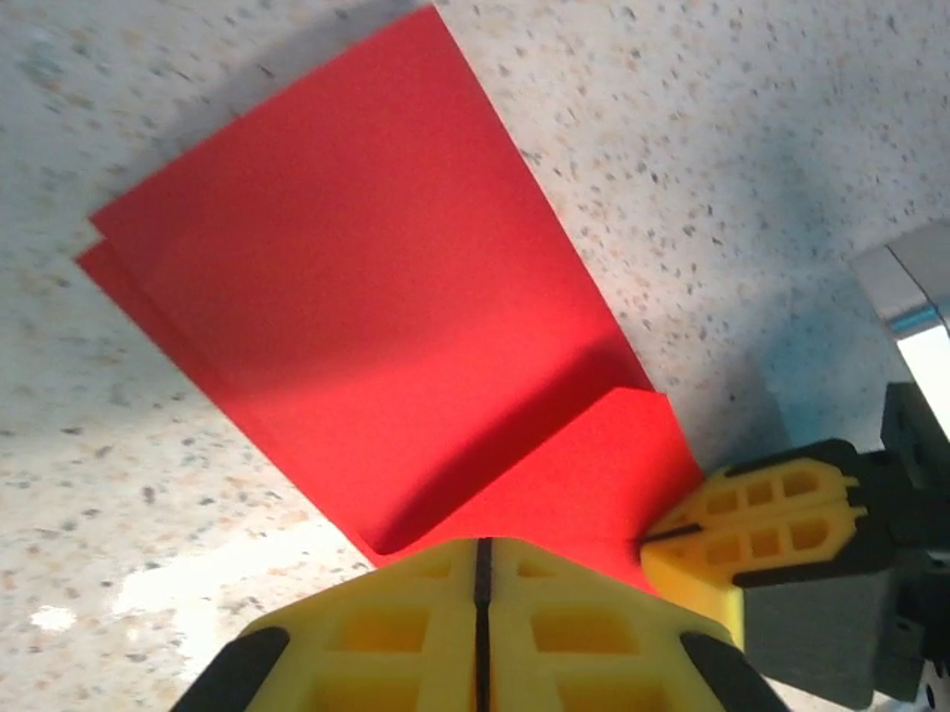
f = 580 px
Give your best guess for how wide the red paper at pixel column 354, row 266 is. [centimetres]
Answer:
Around 10.1 centimetres, I'd say.
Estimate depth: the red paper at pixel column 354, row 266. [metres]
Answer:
I'd say 0.145 metres.
